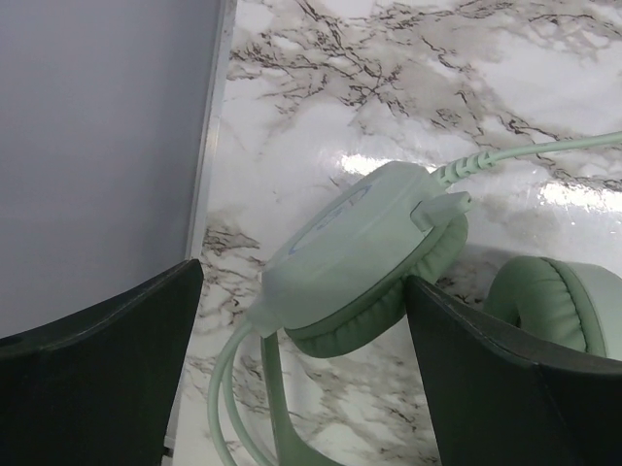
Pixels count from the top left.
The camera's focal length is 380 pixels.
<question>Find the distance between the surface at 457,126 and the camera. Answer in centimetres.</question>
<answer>About 21.7 cm.</answer>
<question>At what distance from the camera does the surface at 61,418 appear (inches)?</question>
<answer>Close to 3.2 in.</answer>
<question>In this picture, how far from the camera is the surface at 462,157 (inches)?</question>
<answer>The camera is 8.6 in from the surface at 462,157.</answer>
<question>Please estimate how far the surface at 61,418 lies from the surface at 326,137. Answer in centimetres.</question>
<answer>About 19.3 cm, straight-line.</answer>
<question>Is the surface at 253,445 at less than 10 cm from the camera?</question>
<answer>no</answer>
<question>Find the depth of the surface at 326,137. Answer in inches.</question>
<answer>Looks like 9.2 in.</answer>
